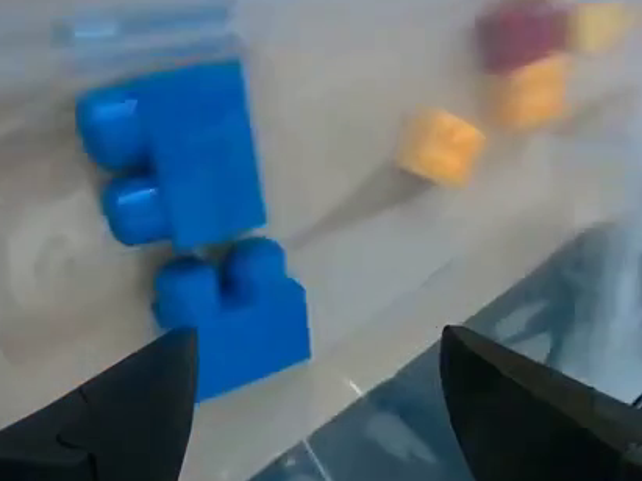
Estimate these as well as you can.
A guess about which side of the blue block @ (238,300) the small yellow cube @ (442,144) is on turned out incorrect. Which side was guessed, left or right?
left

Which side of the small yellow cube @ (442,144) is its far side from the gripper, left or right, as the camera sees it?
right

